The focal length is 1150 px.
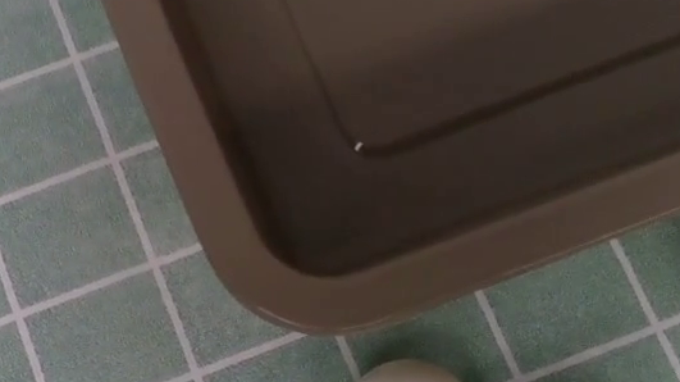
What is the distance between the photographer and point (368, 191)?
1.282ft

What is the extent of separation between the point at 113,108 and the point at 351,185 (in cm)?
8.5

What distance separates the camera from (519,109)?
405 millimetres

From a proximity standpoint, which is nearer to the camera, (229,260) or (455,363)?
(229,260)

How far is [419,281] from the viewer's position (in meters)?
0.291

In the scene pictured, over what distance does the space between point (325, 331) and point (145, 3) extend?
0.100 metres

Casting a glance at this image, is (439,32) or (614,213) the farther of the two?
(439,32)

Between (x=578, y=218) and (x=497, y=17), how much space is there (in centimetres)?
13.1

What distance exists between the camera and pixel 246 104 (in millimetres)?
396

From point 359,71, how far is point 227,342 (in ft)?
0.344

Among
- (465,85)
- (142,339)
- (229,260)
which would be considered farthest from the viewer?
(465,85)

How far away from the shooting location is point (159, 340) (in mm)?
369

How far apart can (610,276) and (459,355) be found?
0.057 m

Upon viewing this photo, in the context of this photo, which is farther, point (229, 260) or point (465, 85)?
point (465, 85)

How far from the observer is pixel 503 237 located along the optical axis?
0.298 metres

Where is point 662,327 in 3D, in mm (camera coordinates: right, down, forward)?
(103, 45, 389)

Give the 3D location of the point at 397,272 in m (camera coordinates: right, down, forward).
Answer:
(0.014, 0.020, 0.291)

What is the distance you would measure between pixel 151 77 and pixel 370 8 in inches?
5.08

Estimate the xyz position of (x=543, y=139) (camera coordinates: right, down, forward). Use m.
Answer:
(0.068, -0.017, 0.402)

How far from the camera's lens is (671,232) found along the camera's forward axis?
0.399 metres

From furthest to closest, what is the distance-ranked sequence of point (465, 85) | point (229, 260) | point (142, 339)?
point (465, 85)
point (142, 339)
point (229, 260)

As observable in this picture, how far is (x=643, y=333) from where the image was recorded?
0.388 metres

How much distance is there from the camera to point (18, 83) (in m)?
0.390
